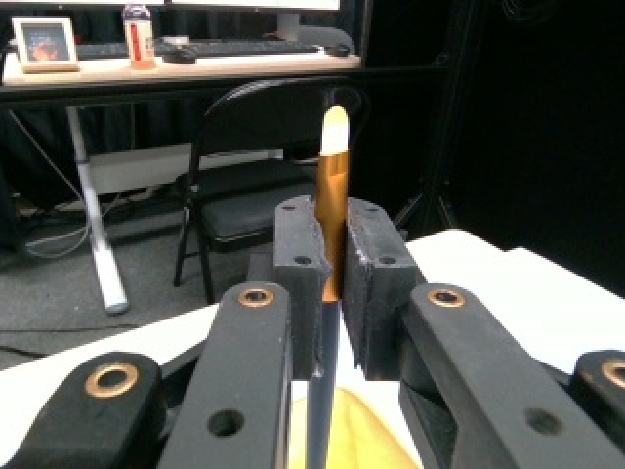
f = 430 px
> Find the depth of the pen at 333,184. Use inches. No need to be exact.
4 inches
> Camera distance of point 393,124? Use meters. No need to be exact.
1.40 meters
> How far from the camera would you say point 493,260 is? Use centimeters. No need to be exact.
54 centimeters
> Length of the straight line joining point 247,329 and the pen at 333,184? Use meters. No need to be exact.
0.05 meters
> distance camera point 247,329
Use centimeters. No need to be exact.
7 centimeters
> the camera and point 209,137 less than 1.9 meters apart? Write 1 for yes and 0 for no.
1
